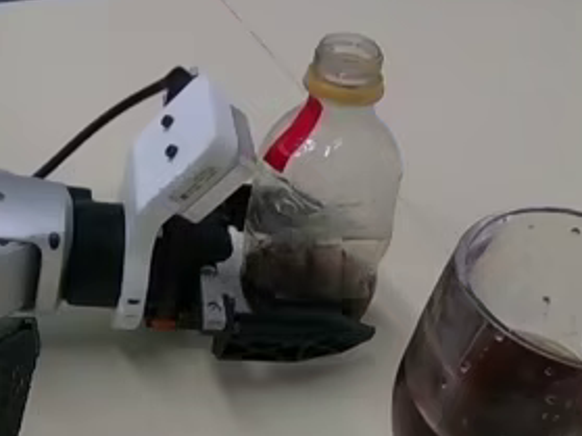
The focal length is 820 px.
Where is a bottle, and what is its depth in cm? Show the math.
Pixel: (328, 172)
Edges: (306, 301), (352, 34)
Size in the image = √((352 − 306)² + (301 − 34)²) = 271 px
Actual size ≈ 12.3 cm
Distance = focal length × actual size ÷ size in the image = 820 × 12.3 ÷ 271 = 37.2 cm
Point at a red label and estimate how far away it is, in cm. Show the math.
Pixel: (280, 151)
Edges: (270, 166), (320, 102)
Size in the image = √((320 − 270)² + (166 − 102)²) = 81 px
Actual size ≈ 3.4 cm
Distance = focal length × actual size ÷ size in the image = 820 × 3.4 ÷ 81 = 34.4 cm
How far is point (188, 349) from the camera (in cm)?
40.0
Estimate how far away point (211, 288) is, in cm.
37.9
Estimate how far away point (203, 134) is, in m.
0.328
